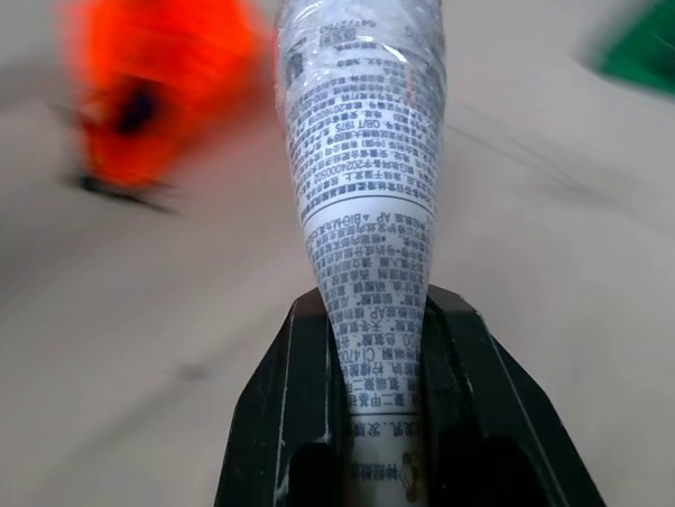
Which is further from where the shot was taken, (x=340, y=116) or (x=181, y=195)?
(x=181, y=195)

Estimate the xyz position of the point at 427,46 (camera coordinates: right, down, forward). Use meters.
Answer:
(0.018, -0.041, 0.089)

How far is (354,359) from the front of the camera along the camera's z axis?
65mm

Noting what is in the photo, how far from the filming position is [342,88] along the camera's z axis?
0.259ft

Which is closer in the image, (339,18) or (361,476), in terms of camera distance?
(361,476)

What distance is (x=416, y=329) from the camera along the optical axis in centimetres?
6.8

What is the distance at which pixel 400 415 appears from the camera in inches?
2.48

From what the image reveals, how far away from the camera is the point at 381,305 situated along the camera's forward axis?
0.066 meters

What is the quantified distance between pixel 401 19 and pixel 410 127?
25mm

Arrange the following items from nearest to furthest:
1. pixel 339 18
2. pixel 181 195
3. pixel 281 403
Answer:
pixel 281 403 < pixel 339 18 < pixel 181 195

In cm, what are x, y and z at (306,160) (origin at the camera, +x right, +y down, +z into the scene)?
(-0.5, -1.6, 7.8)

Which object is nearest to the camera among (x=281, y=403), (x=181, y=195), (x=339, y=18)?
(x=281, y=403)

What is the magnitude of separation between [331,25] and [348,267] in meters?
0.050

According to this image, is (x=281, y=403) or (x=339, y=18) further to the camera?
(x=339, y=18)

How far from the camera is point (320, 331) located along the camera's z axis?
69 mm

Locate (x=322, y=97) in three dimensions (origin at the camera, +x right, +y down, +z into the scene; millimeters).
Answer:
(-3, -28, 80)

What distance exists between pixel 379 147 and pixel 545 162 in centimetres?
21.7

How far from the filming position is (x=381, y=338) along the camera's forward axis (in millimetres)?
65

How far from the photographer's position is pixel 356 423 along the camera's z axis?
0.063 metres

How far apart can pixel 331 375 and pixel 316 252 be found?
2.1cm

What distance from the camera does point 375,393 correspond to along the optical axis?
0.063m
